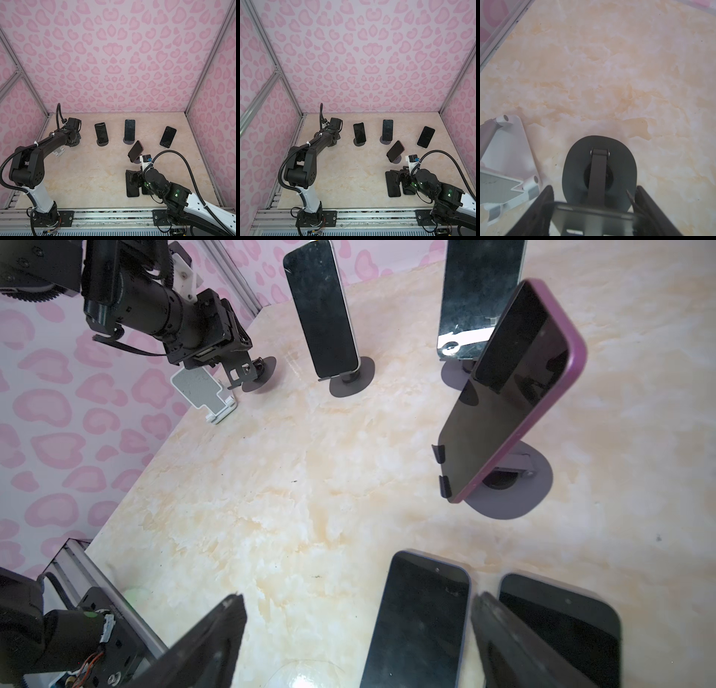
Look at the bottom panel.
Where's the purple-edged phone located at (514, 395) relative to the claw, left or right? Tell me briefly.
Confirmed: right.
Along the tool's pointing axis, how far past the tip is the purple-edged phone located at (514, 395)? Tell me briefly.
7.9 cm or so.
